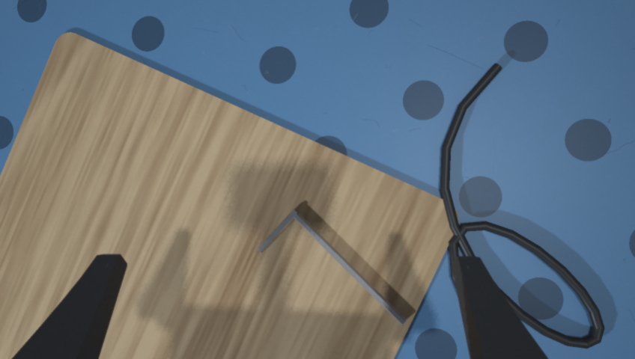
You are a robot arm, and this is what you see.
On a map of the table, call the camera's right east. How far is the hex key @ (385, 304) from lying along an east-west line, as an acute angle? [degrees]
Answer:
approximately 44 deg
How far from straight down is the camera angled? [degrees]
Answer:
approximately 9 deg
